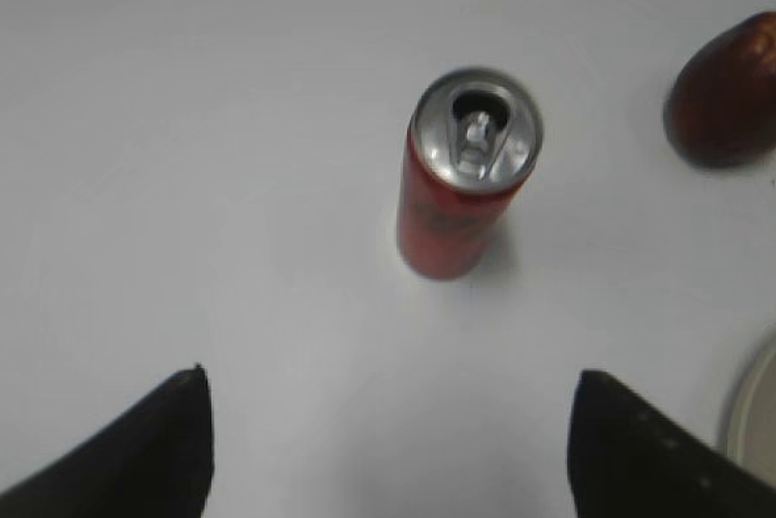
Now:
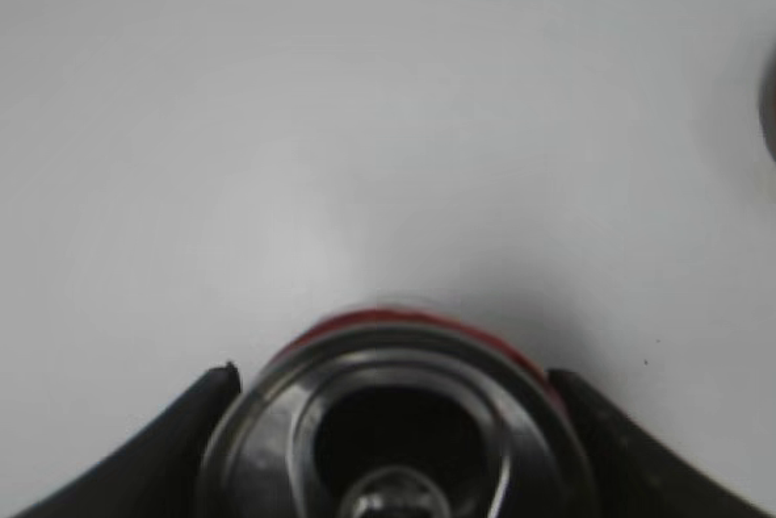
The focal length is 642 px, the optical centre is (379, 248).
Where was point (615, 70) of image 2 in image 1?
[574, 113]
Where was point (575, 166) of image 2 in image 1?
[550, 161]
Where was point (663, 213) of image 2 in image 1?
[598, 191]
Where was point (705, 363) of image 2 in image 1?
[617, 274]
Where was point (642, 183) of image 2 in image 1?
[587, 174]
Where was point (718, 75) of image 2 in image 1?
[632, 122]
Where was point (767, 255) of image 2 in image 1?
[654, 218]
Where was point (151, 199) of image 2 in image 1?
[305, 154]
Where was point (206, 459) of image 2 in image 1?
on the gripper
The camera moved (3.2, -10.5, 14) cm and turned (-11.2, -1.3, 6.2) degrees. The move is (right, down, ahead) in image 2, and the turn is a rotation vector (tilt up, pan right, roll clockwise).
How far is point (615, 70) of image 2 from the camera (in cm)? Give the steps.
Same point in image 1: (574, 113)
Lens distortion: small
Corrected for the turn = (574, 113) rotated by (11.2, 1.3, -6.2) degrees = (580, -50)
Shift in y = -50 − 70 = -120 px
Pixels from centre = -50 − 248 = -298 px
Depth = (focal length × move down − pixels from centre × move ahead) ÷ shift = (642 × (-10.5) − (-298) × 14) ÷ (-120) = (-6741 − (-4172)) ÷ (-120) = -2569 ÷ (-120) = 21.4 cm
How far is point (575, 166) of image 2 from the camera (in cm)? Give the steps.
Same point in image 1: (550, 161)
Lens distortion: small
Corrected for the turn = (550, 161) rotated by (11.2, 1.3, -6.2) degrees = (557, 7)
Shift in y = 7 − 166 = -159 px
Pixels from centre = 7 − 248 = -241 px
Depth = (focal length × move down − pixels from centre × move ahead) ÷ shift = (642 × (-10.5) − (-241) × 14) ÷ (-159) = (-6741 − (-3374)) ÷ (-159) = -3367 ÷ (-159) = 21.2 cm
